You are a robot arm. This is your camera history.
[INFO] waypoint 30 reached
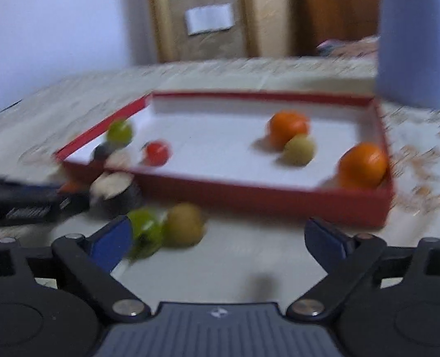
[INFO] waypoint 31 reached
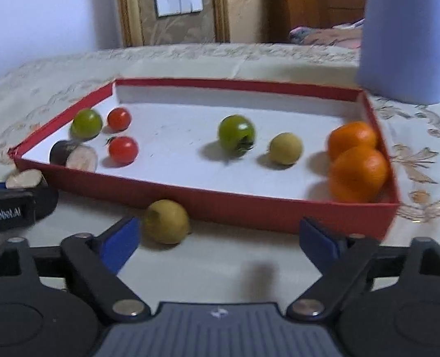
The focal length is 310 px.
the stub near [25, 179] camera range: 0.209 metres
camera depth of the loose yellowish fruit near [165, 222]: 0.184 metres
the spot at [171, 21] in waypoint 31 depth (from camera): 0.969 metres
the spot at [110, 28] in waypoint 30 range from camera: 0.971 metres
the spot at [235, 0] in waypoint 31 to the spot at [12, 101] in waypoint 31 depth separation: 0.611 metres
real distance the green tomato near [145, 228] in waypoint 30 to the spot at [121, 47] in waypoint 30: 1.024 metres
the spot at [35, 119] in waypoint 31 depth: 0.384 metres
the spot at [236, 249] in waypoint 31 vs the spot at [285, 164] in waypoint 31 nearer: the spot at [236, 249] in waypoint 31
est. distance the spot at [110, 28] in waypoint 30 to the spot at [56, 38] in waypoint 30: 0.204 metres
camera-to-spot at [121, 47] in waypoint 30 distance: 1.024 metres
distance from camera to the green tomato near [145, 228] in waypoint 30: 0.200 metres
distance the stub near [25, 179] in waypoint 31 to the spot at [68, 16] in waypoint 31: 0.926 metres
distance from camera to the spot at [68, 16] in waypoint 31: 0.854 metres
